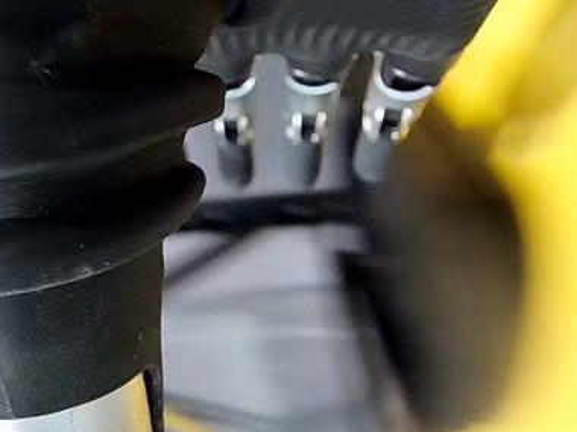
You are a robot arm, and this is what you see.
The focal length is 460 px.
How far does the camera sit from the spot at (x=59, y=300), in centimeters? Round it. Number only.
6
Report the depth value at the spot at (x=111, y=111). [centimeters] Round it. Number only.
5
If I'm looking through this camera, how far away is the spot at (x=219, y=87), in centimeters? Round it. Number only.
7
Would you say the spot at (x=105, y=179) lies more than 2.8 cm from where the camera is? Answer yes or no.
Yes
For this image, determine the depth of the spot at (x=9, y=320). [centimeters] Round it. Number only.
6
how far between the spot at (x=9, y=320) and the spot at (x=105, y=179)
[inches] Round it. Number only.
1
